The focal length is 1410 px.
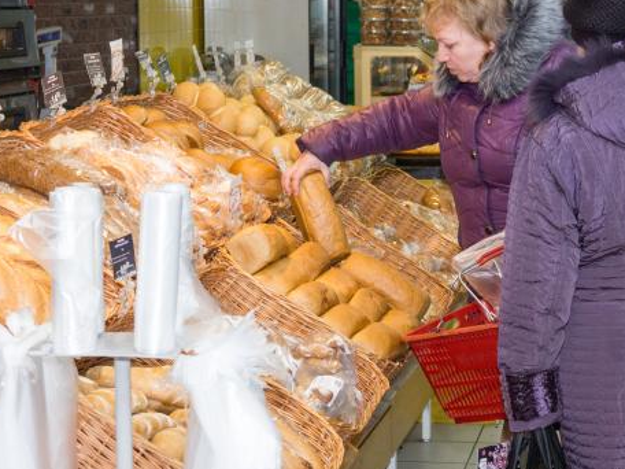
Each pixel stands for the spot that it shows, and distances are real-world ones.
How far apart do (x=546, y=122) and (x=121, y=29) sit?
473 centimetres

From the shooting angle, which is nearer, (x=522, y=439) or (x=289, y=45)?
(x=522, y=439)

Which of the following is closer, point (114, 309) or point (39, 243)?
point (39, 243)

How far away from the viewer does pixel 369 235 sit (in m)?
4.91

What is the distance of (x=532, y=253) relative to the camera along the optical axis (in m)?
2.67

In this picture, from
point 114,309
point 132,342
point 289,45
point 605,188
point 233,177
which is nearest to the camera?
point 132,342

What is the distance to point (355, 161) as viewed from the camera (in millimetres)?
5596

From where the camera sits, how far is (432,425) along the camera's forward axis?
5761 mm

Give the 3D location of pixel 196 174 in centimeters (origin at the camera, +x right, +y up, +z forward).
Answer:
(-34, 18, 420)

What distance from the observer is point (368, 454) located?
4021mm

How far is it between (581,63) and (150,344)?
108cm

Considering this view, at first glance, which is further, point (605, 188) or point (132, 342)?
point (605, 188)

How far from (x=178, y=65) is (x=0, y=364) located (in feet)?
17.6

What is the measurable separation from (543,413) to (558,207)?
406 millimetres

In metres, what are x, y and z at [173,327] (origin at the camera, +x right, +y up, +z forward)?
(-0.21, -0.14, 2.14)

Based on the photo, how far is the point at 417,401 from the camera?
485 cm

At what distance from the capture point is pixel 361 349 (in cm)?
392

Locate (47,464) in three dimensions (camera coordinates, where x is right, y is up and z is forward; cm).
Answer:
(-48, -41, 257)

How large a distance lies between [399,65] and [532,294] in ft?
16.8

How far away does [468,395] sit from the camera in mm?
3381

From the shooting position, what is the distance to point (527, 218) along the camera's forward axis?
269 centimetres

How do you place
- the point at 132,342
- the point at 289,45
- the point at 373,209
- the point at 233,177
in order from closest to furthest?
the point at 132,342, the point at 233,177, the point at 373,209, the point at 289,45

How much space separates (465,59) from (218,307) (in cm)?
123
